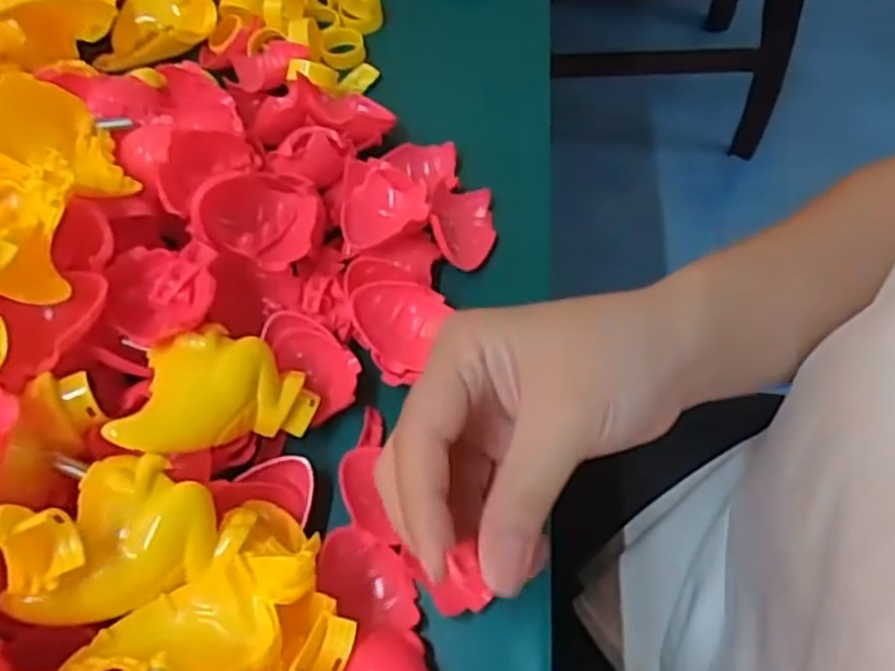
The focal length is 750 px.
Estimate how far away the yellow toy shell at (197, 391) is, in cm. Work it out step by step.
Endpoints: (102, 430), (318, 397)
Physical size ≈ 8.6 cm
Size in the image = sqrt((318 - 102)^2 + (430 - 397)^2) = 219 px
Depth = focal length * physical size / size in the image = 750 * 8.6 / 219 = 29.5 cm
